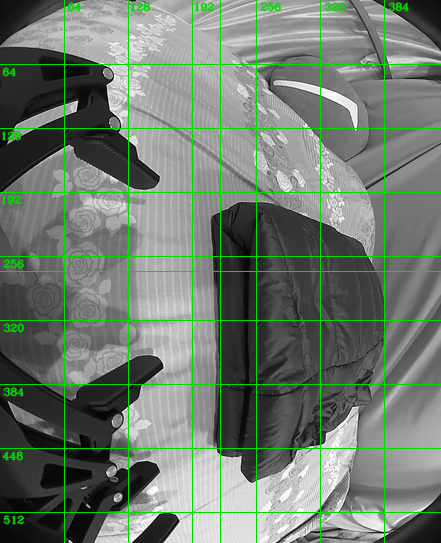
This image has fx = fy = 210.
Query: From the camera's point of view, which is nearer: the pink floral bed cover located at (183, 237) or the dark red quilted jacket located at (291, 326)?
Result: the dark red quilted jacket
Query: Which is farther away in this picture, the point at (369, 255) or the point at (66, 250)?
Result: the point at (369, 255)
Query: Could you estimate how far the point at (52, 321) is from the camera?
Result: 3.3 in
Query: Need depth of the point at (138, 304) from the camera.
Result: 4.9 in
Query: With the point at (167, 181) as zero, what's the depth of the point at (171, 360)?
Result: -0.9 in
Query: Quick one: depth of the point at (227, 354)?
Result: 6.0 in
